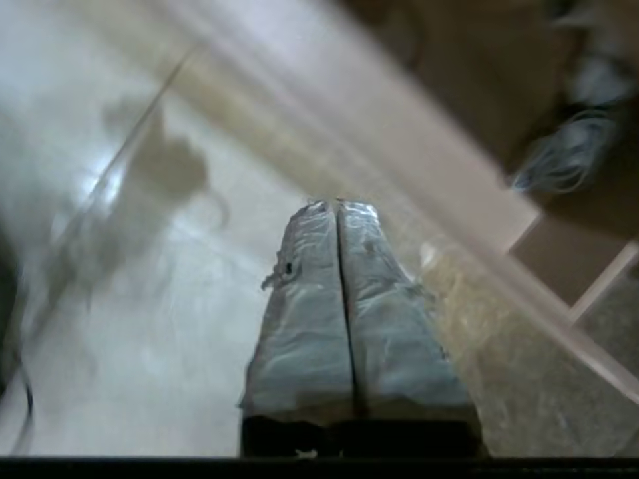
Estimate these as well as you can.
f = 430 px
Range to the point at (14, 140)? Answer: 59.8 cm.
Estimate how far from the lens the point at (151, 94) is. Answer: 63.2 cm.
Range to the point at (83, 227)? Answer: 65.9 cm.
